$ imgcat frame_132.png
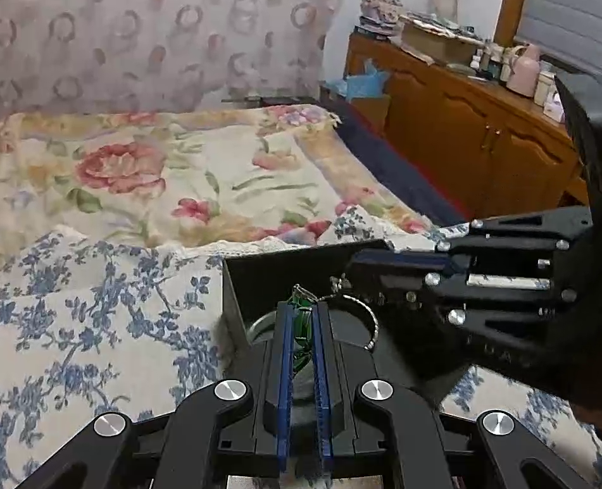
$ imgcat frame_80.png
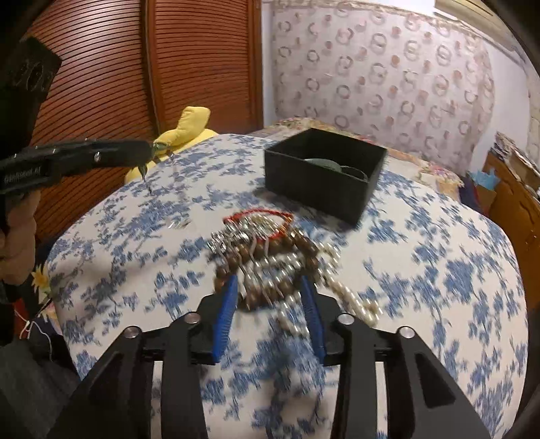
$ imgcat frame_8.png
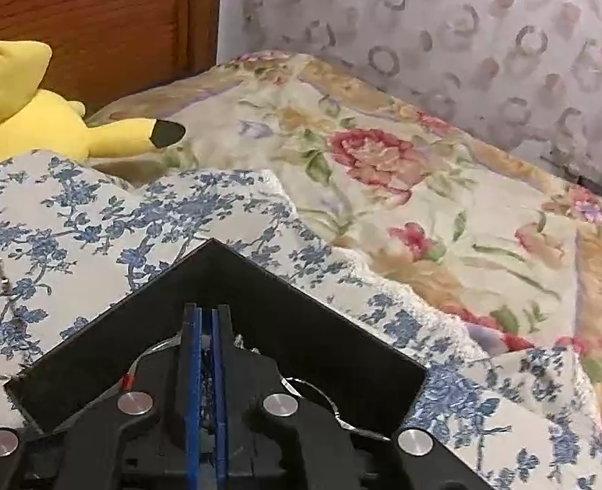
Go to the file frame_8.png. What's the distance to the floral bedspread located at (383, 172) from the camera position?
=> 97.0 centimetres.
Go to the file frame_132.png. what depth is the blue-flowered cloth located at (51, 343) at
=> 24.1 centimetres.
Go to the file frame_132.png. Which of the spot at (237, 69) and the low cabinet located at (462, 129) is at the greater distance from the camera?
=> The spot at (237, 69).
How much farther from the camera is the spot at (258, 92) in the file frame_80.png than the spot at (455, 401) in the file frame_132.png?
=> 99.9 centimetres.
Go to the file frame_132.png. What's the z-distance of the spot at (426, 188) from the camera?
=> 110.6 centimetres.
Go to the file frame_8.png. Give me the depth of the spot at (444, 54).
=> 171.5 centimetres.
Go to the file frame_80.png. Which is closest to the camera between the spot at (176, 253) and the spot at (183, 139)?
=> The spot at (176, 253).
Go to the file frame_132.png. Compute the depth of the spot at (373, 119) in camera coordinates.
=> 191.4 centimetres.
